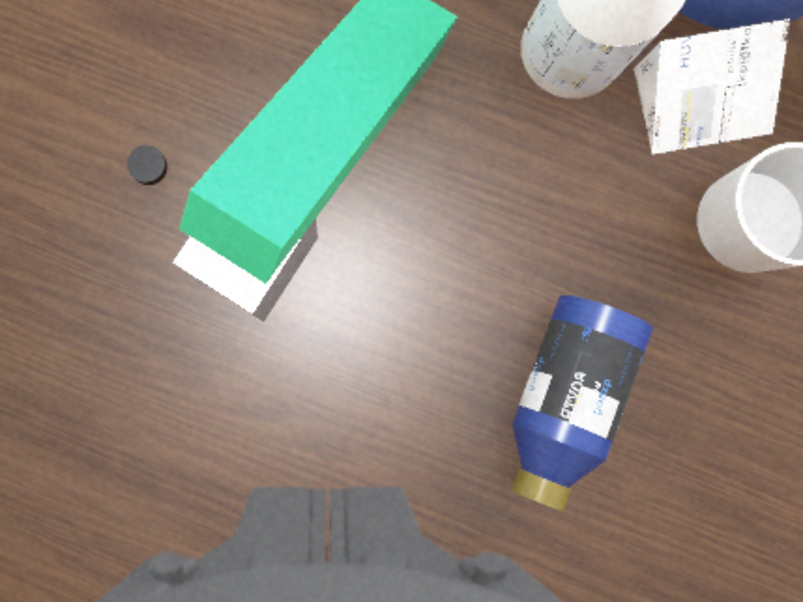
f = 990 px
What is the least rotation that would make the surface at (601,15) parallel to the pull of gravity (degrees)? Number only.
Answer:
29
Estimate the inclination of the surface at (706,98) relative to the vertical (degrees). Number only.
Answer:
47
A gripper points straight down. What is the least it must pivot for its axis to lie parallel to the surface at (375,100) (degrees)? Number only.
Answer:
58
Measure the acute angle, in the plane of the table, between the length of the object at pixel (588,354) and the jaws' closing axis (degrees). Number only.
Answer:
68
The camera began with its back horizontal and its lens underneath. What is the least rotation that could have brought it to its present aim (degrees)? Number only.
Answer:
6
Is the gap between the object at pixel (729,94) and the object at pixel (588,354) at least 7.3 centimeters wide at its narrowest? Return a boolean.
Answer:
true
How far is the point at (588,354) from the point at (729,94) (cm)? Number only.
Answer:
18.3
